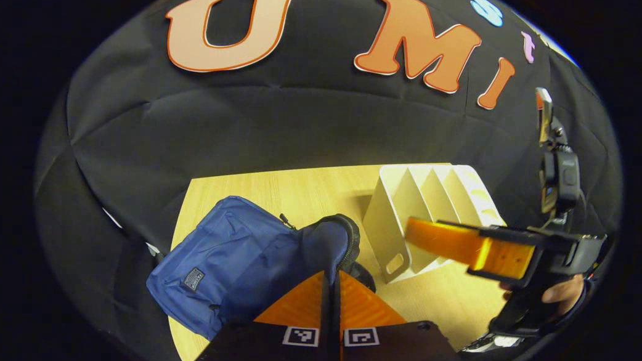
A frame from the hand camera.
So how far away from us is point <385, 334> in this picture, in cm?
5.4 centimeters.
Give me the range from the camera to point <286, 206>. I need it in cm.
54.9 centimeters.
camera distance: point <260, 148> less than point <374, 69>?
No.
So how far away from us is point <183, 220> in this picture, in cm?
47.0 centimeters.
please estimate depth for point <296, 109>
I need it in cm.
48.4 centimeters.
What distance is there between point <374, 69> and point <224, 106>, in cm?
38.6 centimeters.
Are the camera and point <224, 106> separated by more than 60 centimeters?
No.
